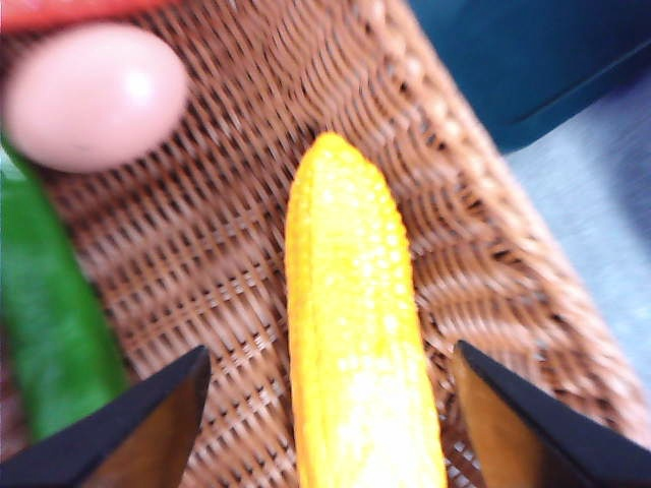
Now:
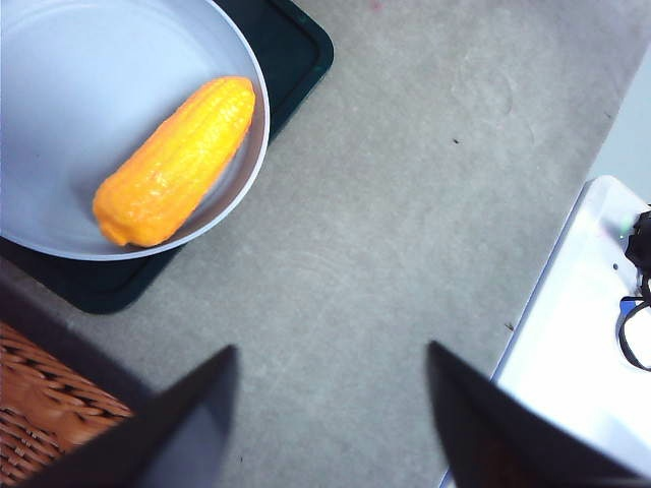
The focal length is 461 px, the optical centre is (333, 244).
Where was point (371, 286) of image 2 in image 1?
out of view
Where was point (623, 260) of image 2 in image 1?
out of view
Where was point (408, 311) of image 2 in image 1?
out of view
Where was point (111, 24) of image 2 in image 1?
out of view
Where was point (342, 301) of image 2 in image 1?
out of view
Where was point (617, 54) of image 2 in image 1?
out of view
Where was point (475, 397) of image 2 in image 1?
on the gripper
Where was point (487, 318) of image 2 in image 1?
out of view
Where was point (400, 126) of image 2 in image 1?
out of view
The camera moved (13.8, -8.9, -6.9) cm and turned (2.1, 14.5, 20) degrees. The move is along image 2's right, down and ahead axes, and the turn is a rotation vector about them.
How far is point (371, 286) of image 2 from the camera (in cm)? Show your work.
Match in image 1: out of view, so can't triangulate
Depth by eye ≈ 34.9 cm
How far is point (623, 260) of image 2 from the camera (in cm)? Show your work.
Match in image 1: out of view, so can't triangulate
Depth by eye ≈ 42.6 cm
